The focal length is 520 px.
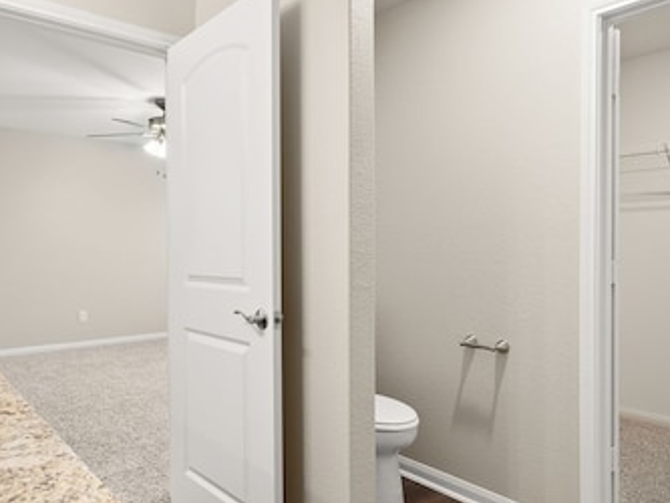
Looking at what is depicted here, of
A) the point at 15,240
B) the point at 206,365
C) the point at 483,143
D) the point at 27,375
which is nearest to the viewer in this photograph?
the point at 206,365

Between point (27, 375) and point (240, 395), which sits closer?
point (240, 395)

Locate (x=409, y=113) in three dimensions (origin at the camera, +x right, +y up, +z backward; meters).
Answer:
(0.35, 0.68, -2.63)

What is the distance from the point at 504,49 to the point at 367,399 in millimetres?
1574

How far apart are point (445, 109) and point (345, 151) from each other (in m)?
1.08

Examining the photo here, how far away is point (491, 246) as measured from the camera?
2310 mm

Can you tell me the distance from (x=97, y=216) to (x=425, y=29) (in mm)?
4710

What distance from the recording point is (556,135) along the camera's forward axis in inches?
83.0

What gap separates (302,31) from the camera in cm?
172

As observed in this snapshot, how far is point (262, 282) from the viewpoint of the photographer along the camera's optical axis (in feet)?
5.36

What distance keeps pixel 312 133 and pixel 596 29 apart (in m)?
1.14

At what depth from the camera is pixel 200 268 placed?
1.92 meters

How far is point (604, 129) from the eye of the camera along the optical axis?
6.57ft

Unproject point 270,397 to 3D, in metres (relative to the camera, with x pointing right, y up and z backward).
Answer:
(-0.21, -0.46, -1.60)

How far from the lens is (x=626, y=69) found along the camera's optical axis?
149 inches

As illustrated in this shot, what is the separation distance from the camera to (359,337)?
1589 mm

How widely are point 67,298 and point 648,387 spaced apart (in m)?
5.48

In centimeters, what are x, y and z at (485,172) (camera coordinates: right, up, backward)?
(63, 34, -232)

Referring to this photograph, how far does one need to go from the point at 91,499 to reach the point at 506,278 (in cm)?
196

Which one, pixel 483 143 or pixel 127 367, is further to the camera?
pixel 127 367

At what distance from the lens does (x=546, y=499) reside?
6.97ft

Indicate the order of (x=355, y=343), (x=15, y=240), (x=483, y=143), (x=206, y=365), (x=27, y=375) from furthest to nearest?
(x=15, y=240) → (x=27, y=375) → (x=483, y=143) → (x=206, y=365) → (x=355, y=343)

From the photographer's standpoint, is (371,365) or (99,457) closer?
(371,365)
